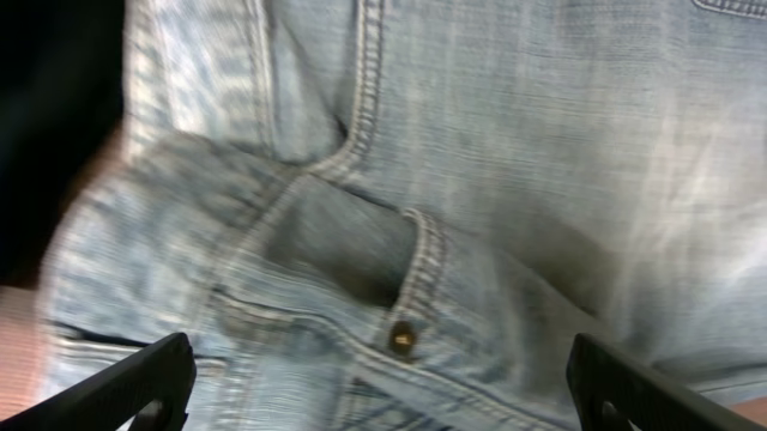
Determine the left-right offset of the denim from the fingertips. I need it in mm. right 41
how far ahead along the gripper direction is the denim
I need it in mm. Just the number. 117
